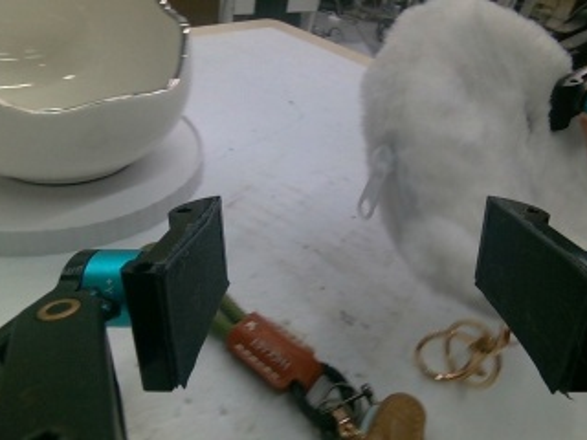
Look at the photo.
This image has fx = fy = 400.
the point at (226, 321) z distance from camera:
18 cm
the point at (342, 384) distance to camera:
16 cm
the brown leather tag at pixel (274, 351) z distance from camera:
16 cm
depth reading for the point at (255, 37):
52 cm
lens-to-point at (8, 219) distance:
19 cm
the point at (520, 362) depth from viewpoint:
20 cm
